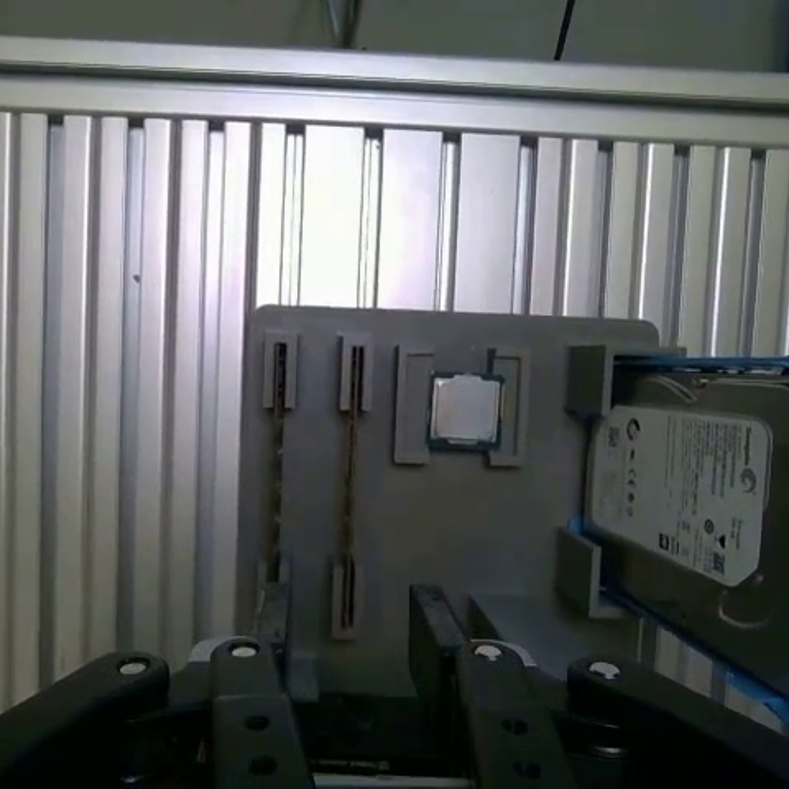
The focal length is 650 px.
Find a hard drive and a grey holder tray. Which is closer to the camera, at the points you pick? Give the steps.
Hard drive: at (689, 493), depth ≈ 24.5 cm
Grey holder tray: at (436, 526), depth ≈ 32.8 cm
Depths: 24.5 < 32.8
Closer to the camera: hard drive
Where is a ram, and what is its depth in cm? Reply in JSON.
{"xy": [349, 484], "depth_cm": 32.2}
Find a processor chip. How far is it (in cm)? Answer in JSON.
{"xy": [464, 410], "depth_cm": 31.4}
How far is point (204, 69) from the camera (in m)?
0.32
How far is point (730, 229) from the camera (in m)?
0.33
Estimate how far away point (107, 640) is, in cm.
33.4
